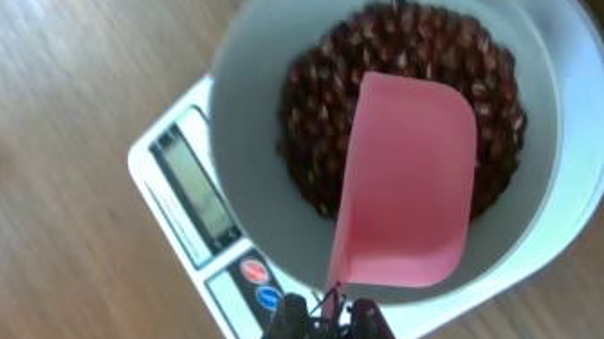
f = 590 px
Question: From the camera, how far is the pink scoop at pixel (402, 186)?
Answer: 11.9 centimetres.

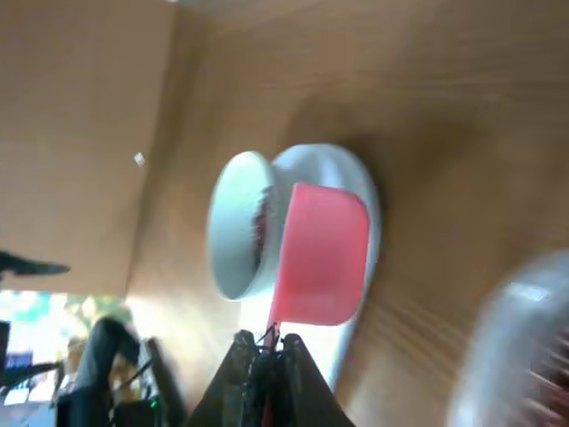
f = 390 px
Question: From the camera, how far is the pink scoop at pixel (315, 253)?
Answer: 11.7 centimetres.

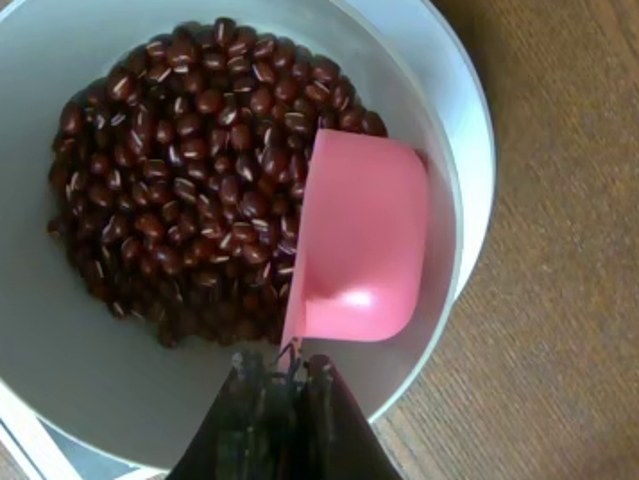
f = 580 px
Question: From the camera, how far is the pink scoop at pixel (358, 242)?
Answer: 11.9 centimetres.

